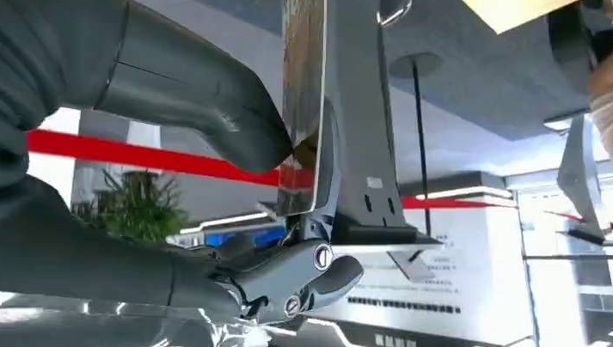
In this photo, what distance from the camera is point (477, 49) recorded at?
2.031 meters

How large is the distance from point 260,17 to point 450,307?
13.660 ft

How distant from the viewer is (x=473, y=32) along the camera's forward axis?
1882 millimetres

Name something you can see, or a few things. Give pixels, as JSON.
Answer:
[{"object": "card", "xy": [303, 79]}]

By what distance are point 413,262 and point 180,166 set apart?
138.3 centimetres

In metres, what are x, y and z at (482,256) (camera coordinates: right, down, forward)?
(2.039, 0.967, 4.422)

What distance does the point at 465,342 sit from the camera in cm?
437.9

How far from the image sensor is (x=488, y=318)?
14.134 feet

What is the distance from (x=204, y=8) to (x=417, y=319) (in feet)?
14.661

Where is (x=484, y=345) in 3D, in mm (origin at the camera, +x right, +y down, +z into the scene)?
(1999, 1949, 4270)

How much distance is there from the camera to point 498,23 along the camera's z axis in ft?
1.724

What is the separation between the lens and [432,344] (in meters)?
4.583

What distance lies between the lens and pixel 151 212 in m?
2.569

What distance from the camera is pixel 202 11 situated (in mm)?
1635
